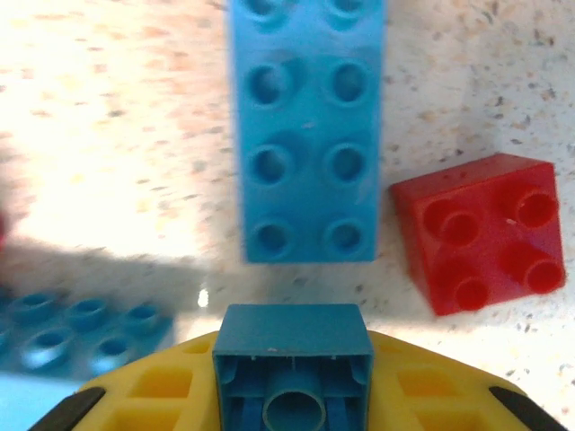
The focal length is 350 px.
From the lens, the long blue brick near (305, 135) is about 0.07 m away.
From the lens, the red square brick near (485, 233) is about 0.08 m away.
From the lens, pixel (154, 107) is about 0.09 m away.
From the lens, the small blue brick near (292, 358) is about 0.07 m away.
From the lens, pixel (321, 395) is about 0.07 m away.
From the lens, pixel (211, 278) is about 0.11 m away.
